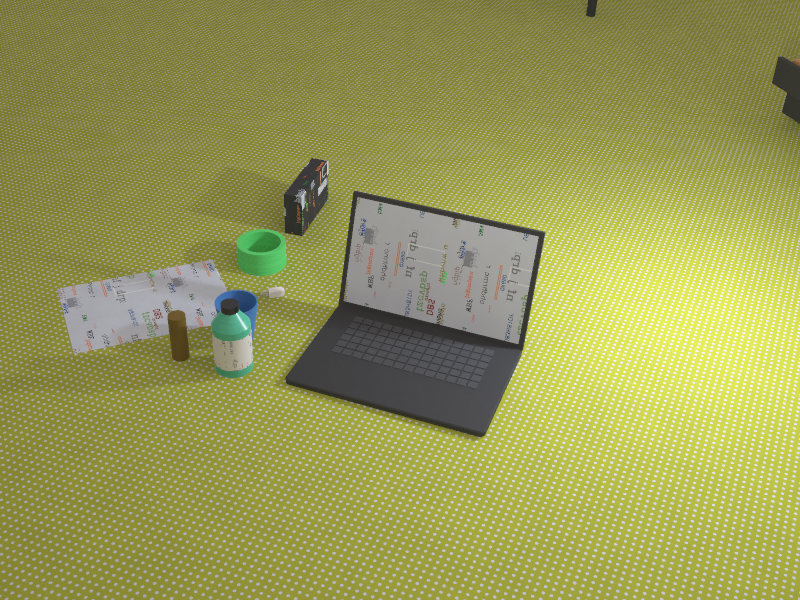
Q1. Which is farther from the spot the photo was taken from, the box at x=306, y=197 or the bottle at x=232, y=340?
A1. box

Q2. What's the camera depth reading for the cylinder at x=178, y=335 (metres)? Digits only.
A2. 1.77

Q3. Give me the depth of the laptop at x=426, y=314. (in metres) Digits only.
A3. 1.88

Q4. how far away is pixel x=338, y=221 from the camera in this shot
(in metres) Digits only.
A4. 2.20

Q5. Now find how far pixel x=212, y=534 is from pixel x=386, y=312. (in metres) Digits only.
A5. 0.57

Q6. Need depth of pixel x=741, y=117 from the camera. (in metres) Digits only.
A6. 2.68

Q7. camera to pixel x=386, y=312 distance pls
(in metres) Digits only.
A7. 1.91

